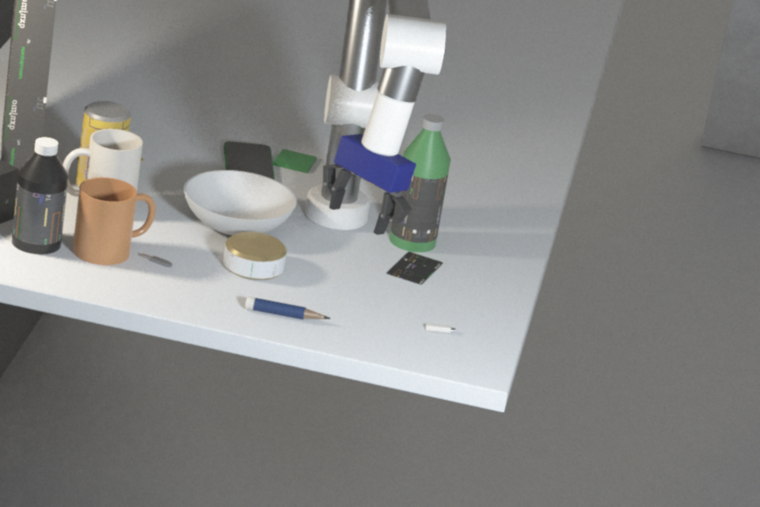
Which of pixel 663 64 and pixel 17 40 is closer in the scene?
pixel 17 40

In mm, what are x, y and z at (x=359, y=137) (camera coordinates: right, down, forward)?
(-26, -152, 3619)

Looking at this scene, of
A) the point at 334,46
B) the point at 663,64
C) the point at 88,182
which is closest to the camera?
the point at 88,182

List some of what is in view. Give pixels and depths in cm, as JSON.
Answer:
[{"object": "bottle", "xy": [423, 188], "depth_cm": 386.6}, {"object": "phone", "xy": [248, 158], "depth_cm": 409.0}]

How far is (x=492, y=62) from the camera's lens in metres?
4.60

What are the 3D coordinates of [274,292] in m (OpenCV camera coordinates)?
(-0.143, 0.053, 3.733)

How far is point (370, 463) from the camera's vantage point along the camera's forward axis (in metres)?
4.98

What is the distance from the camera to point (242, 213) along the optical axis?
393.0 centimetres

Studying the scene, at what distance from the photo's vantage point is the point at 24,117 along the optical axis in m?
3.85

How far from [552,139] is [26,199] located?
3.265 ft

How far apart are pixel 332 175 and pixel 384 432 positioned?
150.9cm

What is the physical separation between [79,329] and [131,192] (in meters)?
1.56

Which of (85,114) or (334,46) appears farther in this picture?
(334,46)

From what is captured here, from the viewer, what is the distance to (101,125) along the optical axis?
386.9 centimetres

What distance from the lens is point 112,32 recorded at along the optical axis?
4473 millimetres

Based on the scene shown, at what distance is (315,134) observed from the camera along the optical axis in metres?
4.23

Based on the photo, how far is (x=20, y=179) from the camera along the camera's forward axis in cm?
369.7

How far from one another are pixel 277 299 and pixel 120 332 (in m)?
1.61
